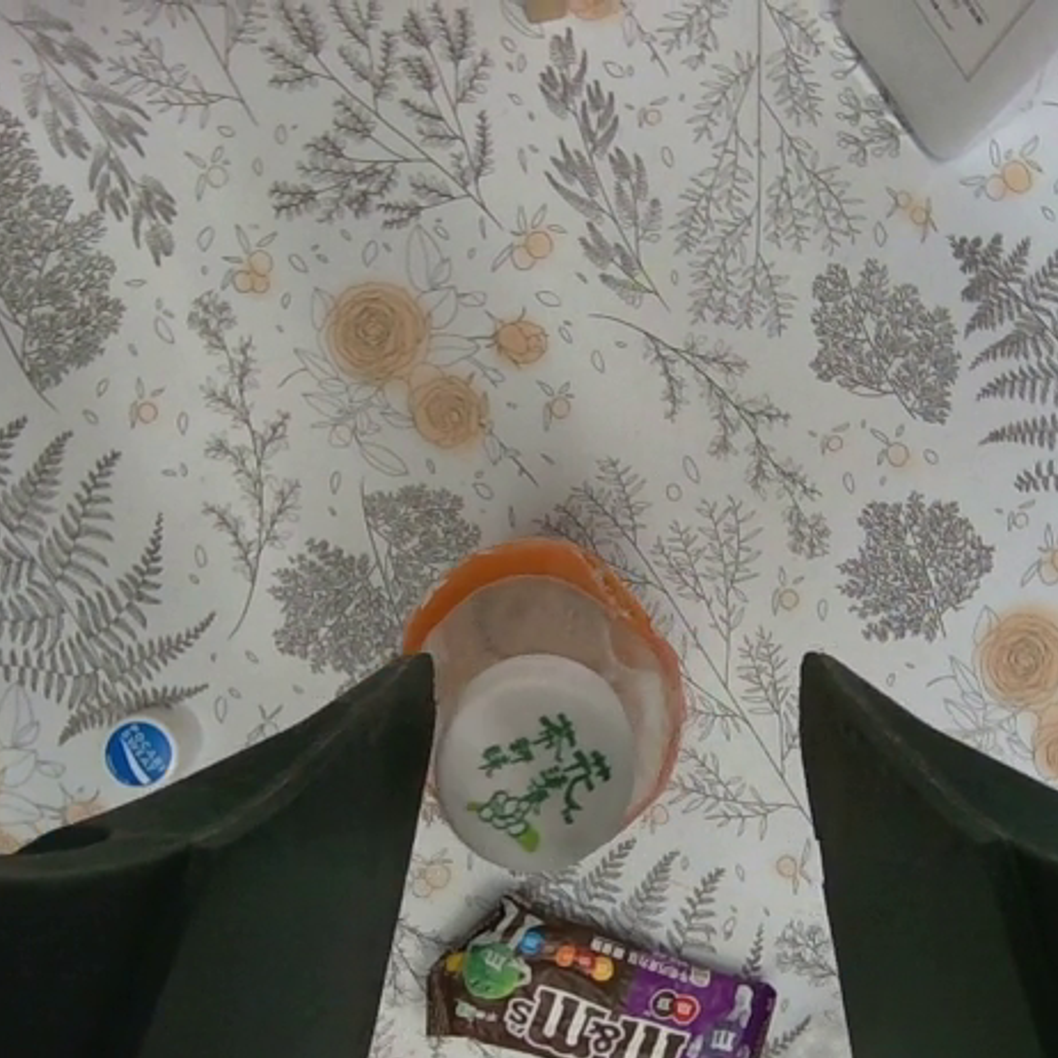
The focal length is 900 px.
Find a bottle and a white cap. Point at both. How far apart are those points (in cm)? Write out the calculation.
Bottle: pixel (559, 685), depth ≈ 13.0 cm
White cap: pixel (534, 754), depth ≈ 12.9 cm
Offset in the image plane ≈ 1.0 cm
Depth offset = 13.0 - 12.9 = 0.1 cm
Total distance = sqrt(offset in the image plane^2 + depth offset^2) = sqrt(1.0^2 + 0.1^2) = 1.0 cm
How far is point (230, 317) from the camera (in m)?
0.344
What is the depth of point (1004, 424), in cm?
36.0
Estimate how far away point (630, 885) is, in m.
0.357
